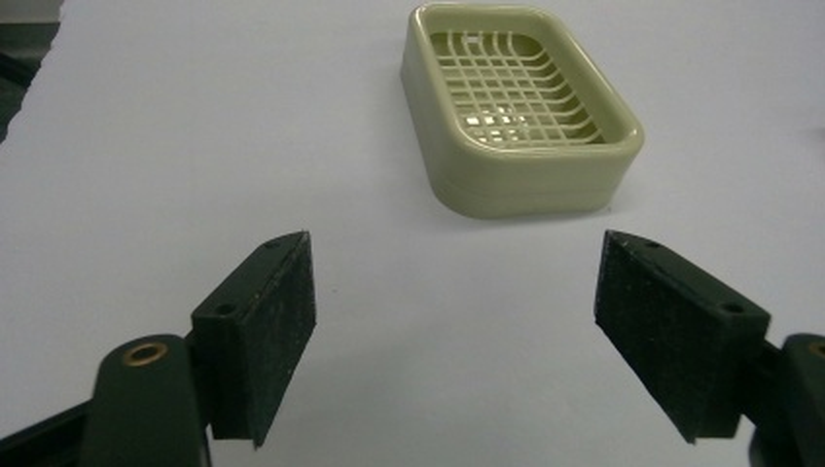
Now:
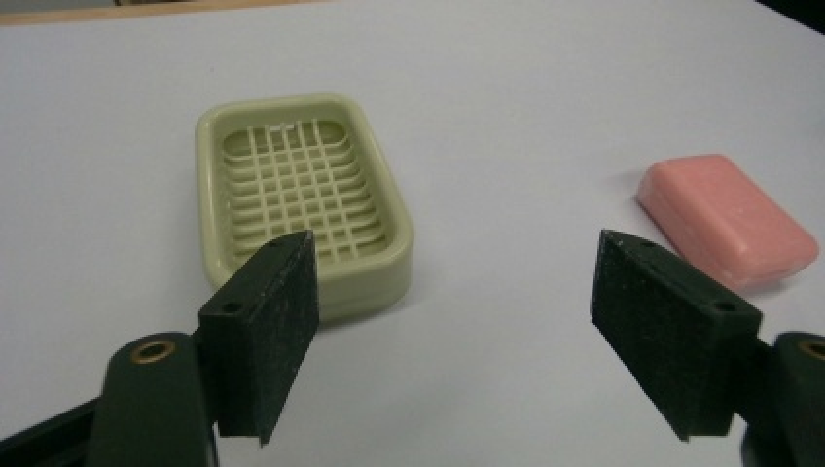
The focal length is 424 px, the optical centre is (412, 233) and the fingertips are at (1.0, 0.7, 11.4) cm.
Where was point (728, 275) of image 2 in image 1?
out of view
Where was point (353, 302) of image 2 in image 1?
[559, 196]
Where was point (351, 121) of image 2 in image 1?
[552, 33]
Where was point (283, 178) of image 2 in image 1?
[487, 79]
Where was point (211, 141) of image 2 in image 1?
[426, 33]
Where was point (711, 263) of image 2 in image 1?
out of view
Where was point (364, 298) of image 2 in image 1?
[575, 193]
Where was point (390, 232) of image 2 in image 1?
[608, 134]
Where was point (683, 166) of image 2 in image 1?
out of view
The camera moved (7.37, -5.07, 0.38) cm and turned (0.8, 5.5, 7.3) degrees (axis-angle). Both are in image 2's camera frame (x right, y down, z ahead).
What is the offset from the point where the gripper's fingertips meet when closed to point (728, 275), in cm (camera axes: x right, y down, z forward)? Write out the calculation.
Match in image 1: out of view, so can't triangulate
Depth ≈ 20.2 cm
Right of the camera = (x - centre x) * depth / focal length = (728 - 412) * 20.2 / 424 = 15.1 cm
Down from the camera = (y - centre y) * depth / focal length = (275 - 233) * 20.2 / 424 = 2.0 cm
Offset = (right, down, depth) - fingertips = (15.1, 2.0, 20.2) - (1.0, 0.7, 11.4) = (14.1, 1.3, 8.8) cm
Between the fingers? no
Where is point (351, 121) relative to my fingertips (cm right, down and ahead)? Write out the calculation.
Match in image 1: (552, 33)
Lens distortion: small
Corrected for the turn = (552, 33) rotated by (-0.8, -5.5, -7.3) degrees = (482, 32)
Shift in x = 482 - 351 = 131 px
Pixels from centre = 482 - 412 = 70 px
Depth = (focal length * move right - pixels from centre * move ahead) / shift = (424 * 7.37 - 70 * 0.38) / 131 = (3124.88 - 26.6) / 131 = 3098.28 / 131 = 23.7 cm
Right of the camera = (x - centre x) * depth / focal length = (351 - 412) * 23.7 / 424 = -3.4 cm
Down from the camera = (y - centre y) * depth / focal length = (121 - 233) * 23.7 / 424 = -6.3 cm
Offset = (right, down, depth) - fingertips = (-3.4, -6.3, 23.7) - (1.0, 0.7, 11.4) = (-4.4, -7.0, 12.3) cm
Between the fingers? no
